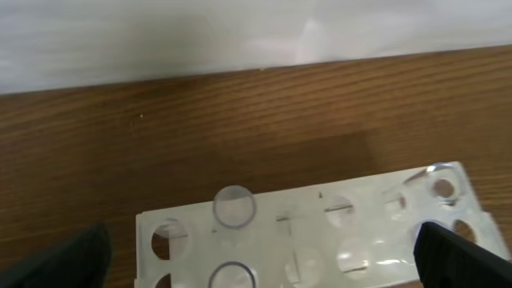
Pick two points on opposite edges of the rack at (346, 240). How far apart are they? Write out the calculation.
Real size: about 18.8 cm
Edges: (136, 257), (493, 218)
Size in pixels = sqrt((493 - 136)^2 + (257 - 218)^2) = 359 px
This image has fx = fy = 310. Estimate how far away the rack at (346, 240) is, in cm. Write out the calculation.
Depth = focal length * real size / size in pixels = 310 * 18.8 / 359 = 16.2 cm
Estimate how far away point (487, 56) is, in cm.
33.6
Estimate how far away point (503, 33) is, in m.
0.324
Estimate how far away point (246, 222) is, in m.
0.157
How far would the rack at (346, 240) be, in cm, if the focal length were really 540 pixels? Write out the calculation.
Depth = focal length * real size / size in pixels = 540 * 18.8 / 359 = 28.3 cm
